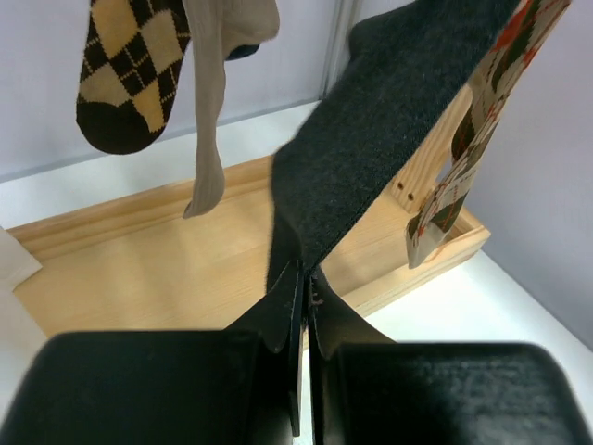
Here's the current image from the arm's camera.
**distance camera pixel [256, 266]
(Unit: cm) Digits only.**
42.8

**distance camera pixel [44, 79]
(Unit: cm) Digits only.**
44.3

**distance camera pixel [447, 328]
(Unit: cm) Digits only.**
41.2

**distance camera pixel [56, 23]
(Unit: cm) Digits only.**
41.1

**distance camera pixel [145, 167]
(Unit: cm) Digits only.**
51.7

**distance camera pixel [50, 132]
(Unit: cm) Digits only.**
48.9

